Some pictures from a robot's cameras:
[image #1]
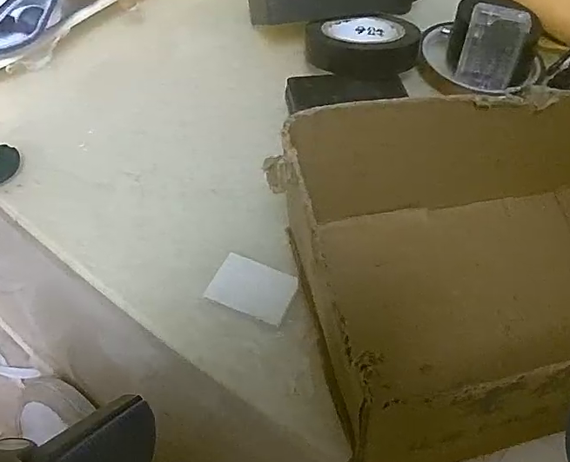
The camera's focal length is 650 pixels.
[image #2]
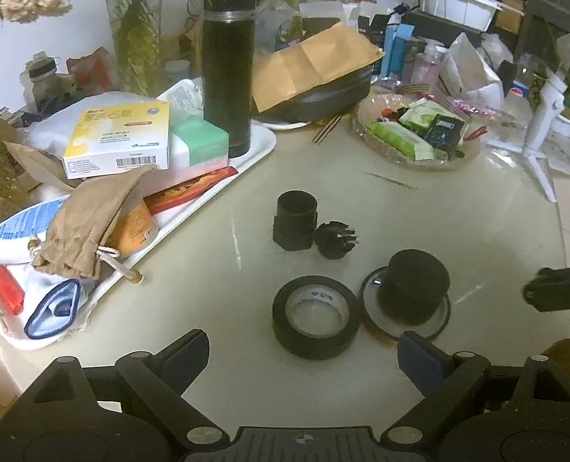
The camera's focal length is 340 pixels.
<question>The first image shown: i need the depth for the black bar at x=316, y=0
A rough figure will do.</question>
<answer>Depth: 393 mm.</answer>
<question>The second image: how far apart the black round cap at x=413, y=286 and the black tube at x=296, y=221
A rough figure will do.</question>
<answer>Somewhere around 121 mm.</answer>
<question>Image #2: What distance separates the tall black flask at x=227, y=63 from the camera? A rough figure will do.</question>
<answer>366 mm.</answer>
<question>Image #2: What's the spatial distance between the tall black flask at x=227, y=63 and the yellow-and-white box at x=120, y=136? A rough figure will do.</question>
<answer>Best guess: 153 mm.</answer>
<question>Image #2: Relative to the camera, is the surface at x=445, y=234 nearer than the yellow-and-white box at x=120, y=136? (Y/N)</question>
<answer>N</answer>
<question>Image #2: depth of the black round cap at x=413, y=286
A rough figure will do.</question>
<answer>Looks like 260 mm.</answer>
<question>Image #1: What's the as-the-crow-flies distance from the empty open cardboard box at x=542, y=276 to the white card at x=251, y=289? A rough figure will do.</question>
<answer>roughly 141 mm</answer>
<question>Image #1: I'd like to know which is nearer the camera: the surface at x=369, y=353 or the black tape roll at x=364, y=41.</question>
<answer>The surface at x=369, y=353 is in front.</answer>
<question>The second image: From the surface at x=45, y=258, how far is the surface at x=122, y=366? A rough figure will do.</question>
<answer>Somewhere around 207 mm.</answer>
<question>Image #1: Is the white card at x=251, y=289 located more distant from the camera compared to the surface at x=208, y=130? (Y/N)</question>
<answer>N</answer>
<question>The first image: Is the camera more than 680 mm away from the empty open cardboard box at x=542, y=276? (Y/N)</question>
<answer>N</answer>
